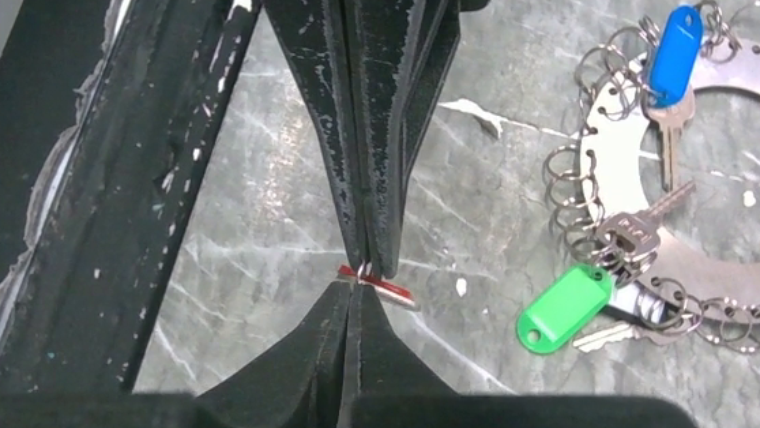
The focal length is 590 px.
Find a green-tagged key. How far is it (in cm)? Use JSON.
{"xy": [575, 297], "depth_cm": 26.4}
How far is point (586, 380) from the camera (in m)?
0.265
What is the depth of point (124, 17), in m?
0.301
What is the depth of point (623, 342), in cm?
26.7
